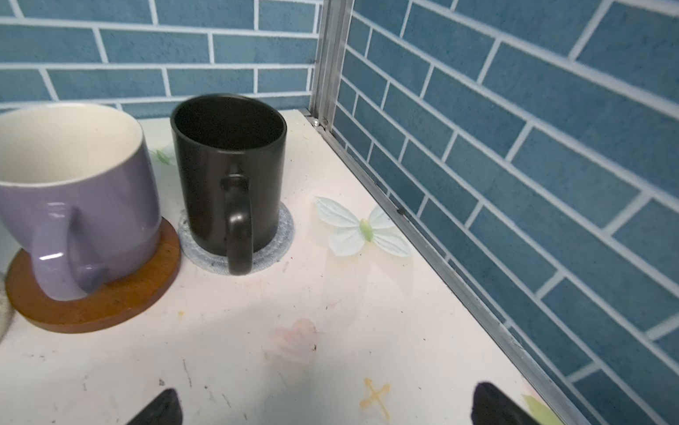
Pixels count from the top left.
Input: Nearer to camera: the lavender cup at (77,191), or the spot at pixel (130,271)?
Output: Closer: the lavender cup at (77,191)
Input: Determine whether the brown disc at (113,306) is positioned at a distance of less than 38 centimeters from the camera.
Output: yep
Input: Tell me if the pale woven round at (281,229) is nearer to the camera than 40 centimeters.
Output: yep
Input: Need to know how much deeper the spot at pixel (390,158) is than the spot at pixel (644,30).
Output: Around 23.2 centimeters deeper.
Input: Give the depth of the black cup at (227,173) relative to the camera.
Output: I'd say 19.6 centimeters.
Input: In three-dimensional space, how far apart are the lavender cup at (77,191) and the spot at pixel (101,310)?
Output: My estimate is 8.5 centimeters.
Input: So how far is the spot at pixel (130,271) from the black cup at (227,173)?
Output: Close to 10.3 centimeters.
